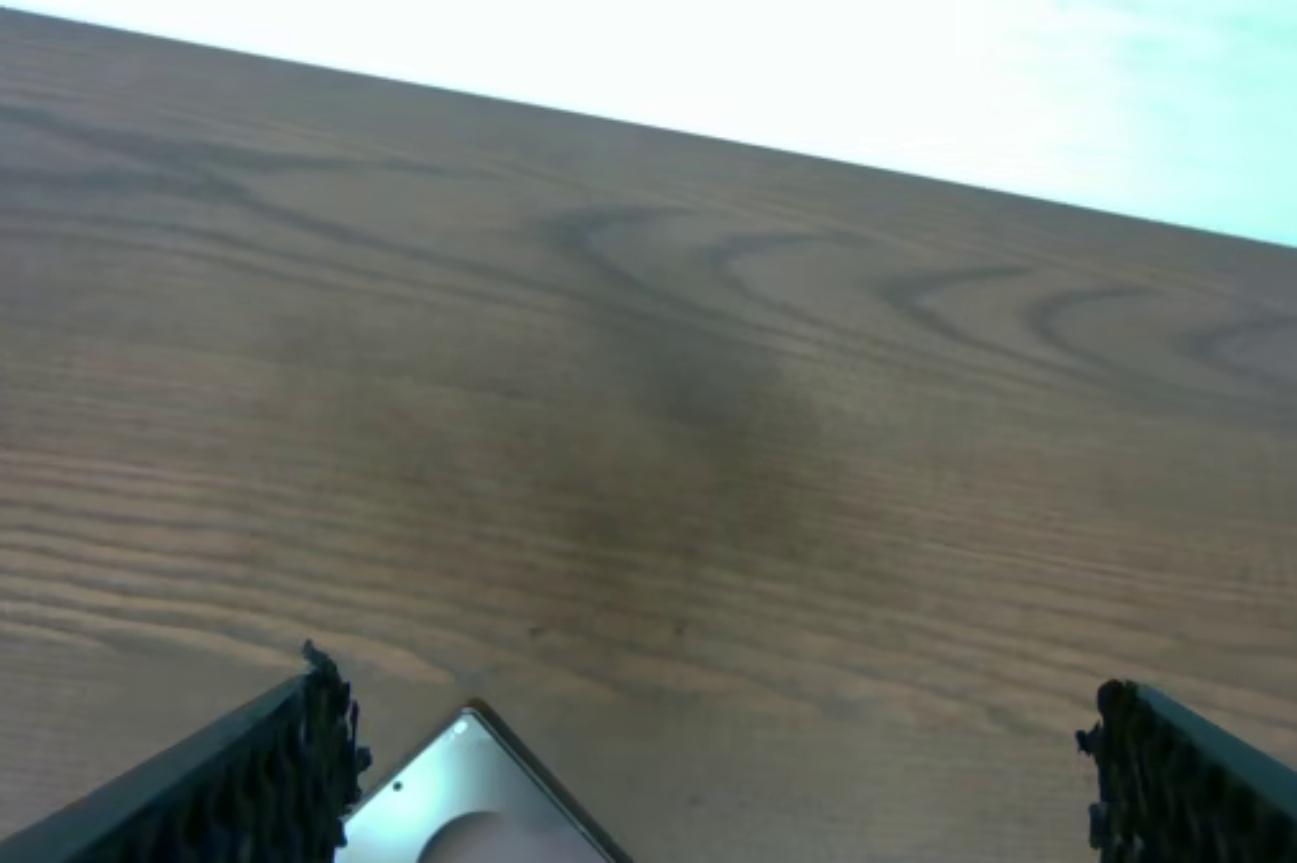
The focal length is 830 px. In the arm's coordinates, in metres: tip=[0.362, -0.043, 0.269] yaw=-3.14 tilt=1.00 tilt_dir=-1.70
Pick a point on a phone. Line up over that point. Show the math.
Phone: at (471, 825)
Spot straight below the gripper: (608, 859)
Offset right in the picture: about -0.054 m
Offset up in the picture: about 0.011 m
Picture right, in the arm's axes = (cos(yaw), sin(yaw)) = (cos(-3.14), sin(-3.14)) = (-1.000, -0.002)
Picture up, in the arm's axes = (-sin(yaw), cos(yaw)) = (0.002, -1.000)
Move = offset right * picture right + offset up * picture up = -0.054 * (-1.000, -0.002) + 0.011 * (0.002, -1.000) = (0.054, -0.011) m
Target = tip + move = (0.362, -0.043) + (0.054, -0.011) = (0.416, -0.054) m
Distance to move = sqrt(0.054^2 + (-0.011)^2) = 0.055 m
Already lined up (within 0.02 m)? 0.055 >= 0.02, so no
